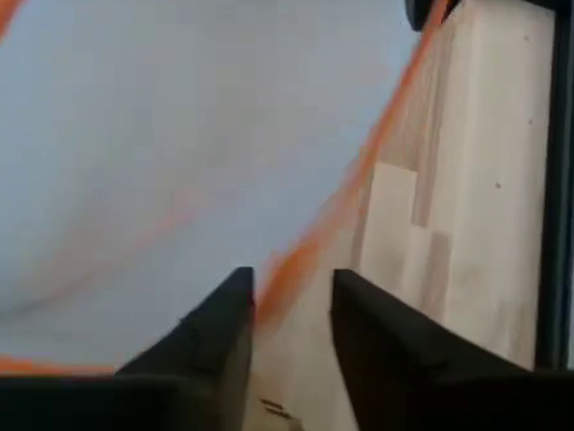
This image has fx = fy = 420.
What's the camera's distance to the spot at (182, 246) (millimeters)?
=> Estimated at 342 mm.
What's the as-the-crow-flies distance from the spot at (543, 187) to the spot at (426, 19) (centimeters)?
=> roughly 35.4 cm
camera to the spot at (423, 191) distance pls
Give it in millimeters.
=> The spot at (423, 191) sits about 407 mm away.
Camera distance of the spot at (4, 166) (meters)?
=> Estimated at 0.316 m.
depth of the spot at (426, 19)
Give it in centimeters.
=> It's about 15.9 cm away.
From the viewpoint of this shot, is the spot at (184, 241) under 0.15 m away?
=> no
